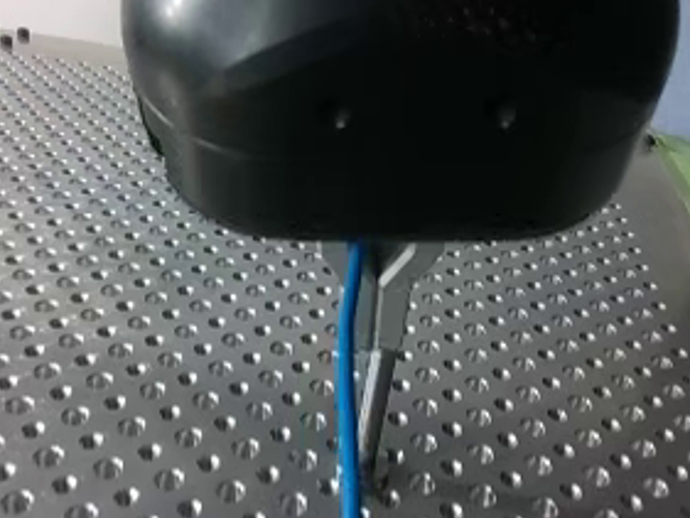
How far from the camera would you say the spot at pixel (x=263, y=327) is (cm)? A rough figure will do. 31 centimetres
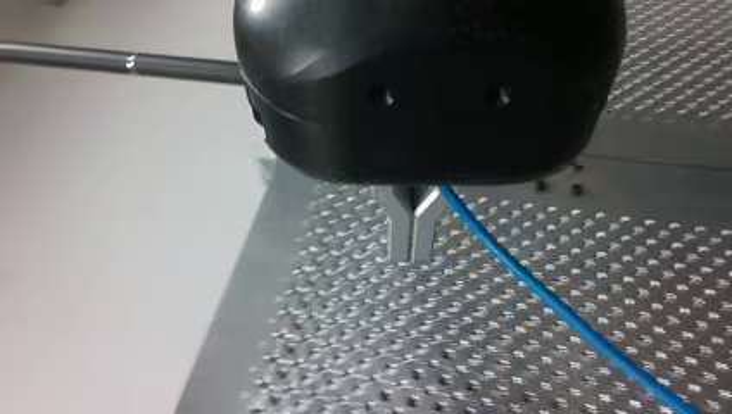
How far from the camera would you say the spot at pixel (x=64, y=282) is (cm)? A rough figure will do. 125 centimetres
